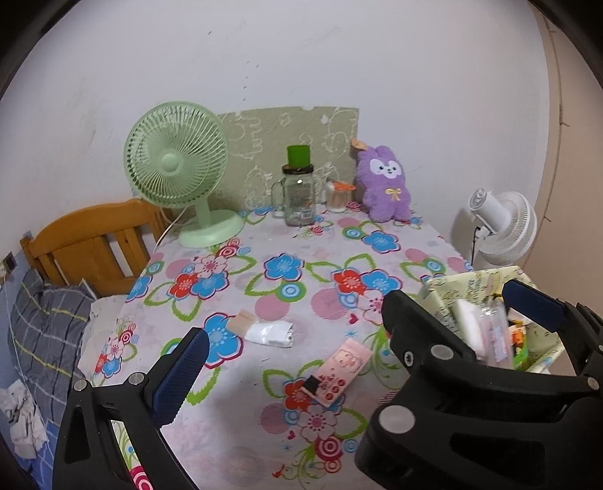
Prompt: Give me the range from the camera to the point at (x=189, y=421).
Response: 194mm

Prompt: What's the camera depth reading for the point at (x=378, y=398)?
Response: 218mm

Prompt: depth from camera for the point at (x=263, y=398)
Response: 226mm

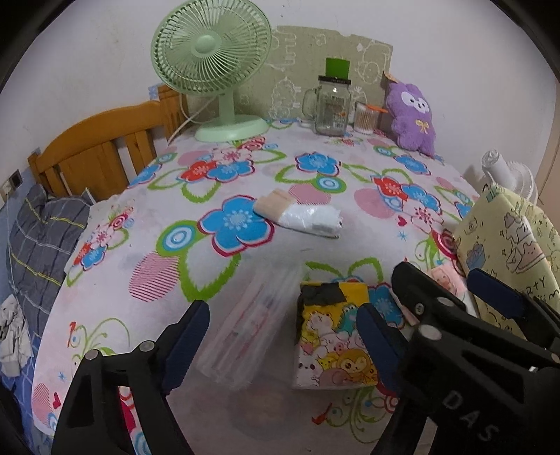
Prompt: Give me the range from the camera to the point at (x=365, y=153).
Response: 372mm

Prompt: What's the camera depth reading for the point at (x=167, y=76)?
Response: 257mm

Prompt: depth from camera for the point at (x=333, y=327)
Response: 124mm

